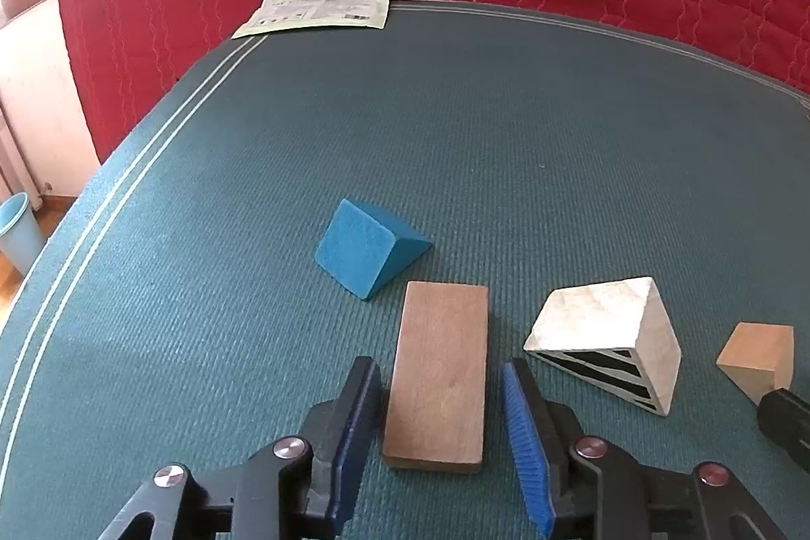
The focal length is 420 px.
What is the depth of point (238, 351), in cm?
13.0
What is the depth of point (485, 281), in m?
0.158
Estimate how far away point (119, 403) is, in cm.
11.0
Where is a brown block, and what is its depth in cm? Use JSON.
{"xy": [440, 370], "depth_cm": 11.9}
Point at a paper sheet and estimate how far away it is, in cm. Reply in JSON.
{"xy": [334, 9], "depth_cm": 33.9}
